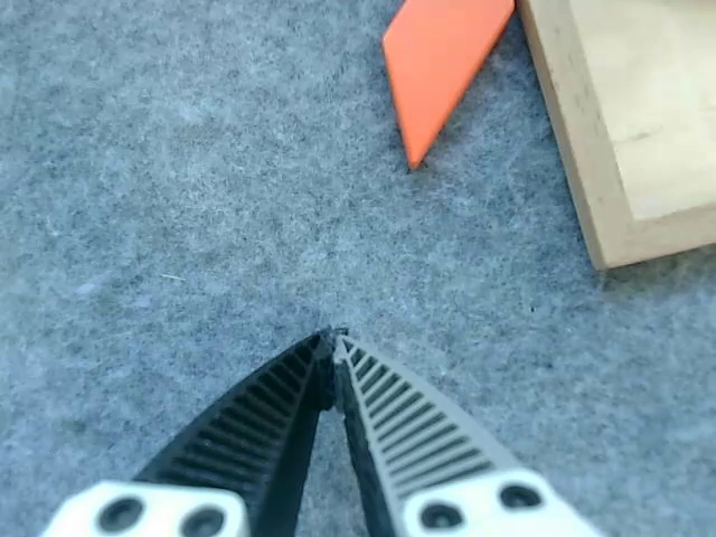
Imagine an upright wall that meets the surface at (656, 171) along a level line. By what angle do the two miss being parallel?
Roughly 84 degrees
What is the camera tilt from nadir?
Roughly 8 degrees
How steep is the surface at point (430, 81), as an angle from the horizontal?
Roughly 2 degrees
